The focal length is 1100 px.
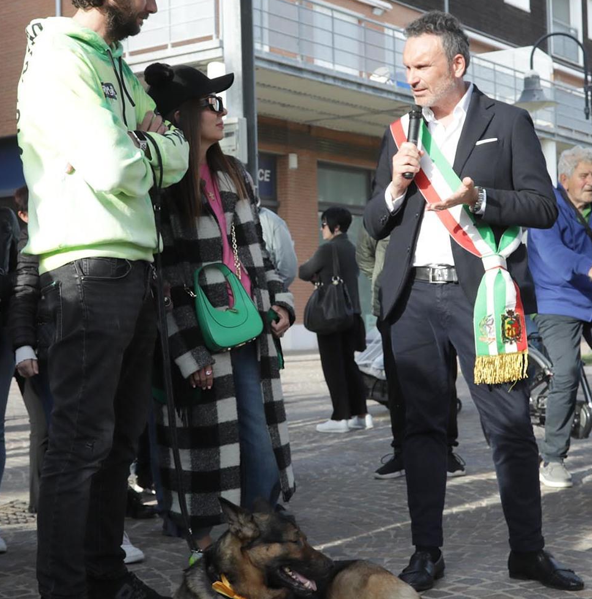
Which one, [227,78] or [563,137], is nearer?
[227,78]

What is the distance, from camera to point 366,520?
5.88 meters

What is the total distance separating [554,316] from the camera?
6.85 meters

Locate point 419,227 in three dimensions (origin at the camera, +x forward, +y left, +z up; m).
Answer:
(4.49, -0.50, 0.29)

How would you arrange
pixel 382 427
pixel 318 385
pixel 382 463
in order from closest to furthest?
pixel 382 463 → pixel 382 427 → pixel 318 385

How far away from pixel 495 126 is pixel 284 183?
20864 millimetres

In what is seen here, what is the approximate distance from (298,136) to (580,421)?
741 inches

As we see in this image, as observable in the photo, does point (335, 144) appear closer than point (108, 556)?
No

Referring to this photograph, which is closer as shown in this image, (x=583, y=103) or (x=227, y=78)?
(x=227, y=78)

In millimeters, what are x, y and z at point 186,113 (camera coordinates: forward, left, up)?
(4630, 459, 779)

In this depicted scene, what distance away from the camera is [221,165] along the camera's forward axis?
4952 millimetres

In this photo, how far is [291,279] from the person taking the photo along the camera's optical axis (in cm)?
762

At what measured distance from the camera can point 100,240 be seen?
3.52 meters

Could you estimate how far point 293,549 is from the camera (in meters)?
3.53

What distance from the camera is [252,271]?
4928mm

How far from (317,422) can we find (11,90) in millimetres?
15819

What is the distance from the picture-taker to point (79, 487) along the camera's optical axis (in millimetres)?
3596

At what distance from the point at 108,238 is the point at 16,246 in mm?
2318

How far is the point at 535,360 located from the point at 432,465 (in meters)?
3.81

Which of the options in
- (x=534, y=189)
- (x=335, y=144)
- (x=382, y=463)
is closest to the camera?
(x=534, y=189)

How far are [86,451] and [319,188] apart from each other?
22991mm

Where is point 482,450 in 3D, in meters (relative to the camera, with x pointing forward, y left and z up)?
(8.41, -1.42, -1.15)

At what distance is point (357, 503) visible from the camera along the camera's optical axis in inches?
252
